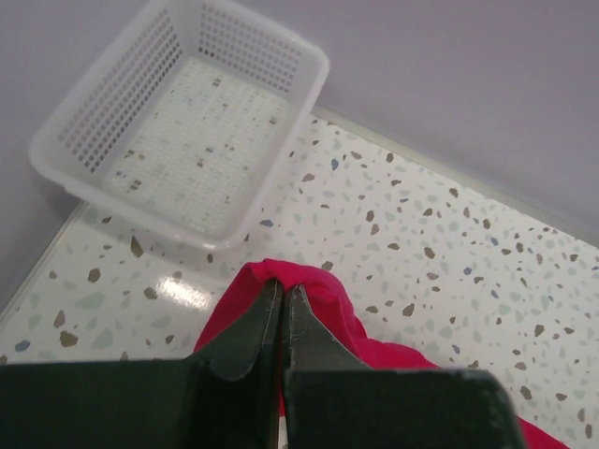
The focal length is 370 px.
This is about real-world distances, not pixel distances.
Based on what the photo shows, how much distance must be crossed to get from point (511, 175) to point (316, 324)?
648 mm

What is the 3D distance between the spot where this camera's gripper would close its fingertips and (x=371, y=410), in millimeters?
118

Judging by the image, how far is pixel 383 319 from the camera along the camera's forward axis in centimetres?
53.7

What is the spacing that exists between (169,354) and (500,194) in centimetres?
60.4

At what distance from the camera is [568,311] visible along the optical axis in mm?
609

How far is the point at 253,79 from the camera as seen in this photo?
0.61 meters

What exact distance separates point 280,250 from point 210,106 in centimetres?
26.1

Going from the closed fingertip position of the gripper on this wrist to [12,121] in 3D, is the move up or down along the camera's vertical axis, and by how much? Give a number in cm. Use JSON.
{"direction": "up", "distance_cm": 13.3}

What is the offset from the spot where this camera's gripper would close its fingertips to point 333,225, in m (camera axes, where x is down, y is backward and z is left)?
(-0.027, -0.420, -0.052)

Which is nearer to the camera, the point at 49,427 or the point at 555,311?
the point at 49,427

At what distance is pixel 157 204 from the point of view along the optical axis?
51.7 centimetres

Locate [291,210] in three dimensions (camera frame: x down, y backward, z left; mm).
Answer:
(-27, -562, 22)

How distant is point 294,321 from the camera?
0.10 m

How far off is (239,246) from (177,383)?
501 millimetres

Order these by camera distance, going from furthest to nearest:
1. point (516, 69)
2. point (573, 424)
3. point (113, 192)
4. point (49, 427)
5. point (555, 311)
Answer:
point (555, 311) > point (573, 424) > point (113, 192) > point (516, 69) > point (49, 427)

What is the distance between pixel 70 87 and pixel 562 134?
0.65m

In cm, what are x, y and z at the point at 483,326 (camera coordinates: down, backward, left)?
(15.6, -56.7, -27.9)

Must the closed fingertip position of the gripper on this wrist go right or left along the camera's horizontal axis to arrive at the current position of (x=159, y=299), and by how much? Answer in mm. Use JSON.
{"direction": "left", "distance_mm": 185}

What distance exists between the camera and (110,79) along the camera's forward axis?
466 millimetres

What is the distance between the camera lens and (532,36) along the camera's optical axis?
0.42m

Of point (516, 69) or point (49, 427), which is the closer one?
point (49, 427)

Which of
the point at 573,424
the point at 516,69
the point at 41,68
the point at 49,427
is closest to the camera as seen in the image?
the point at 49,427

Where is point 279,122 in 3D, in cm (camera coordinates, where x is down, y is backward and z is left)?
(-17.4, -60.3, 4.3)

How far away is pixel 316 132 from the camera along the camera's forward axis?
61.7 cm

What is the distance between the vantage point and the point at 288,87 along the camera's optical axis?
1.954 feet

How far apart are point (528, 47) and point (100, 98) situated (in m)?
0.53

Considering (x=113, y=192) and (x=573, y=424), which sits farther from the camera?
(x=573, y=424)
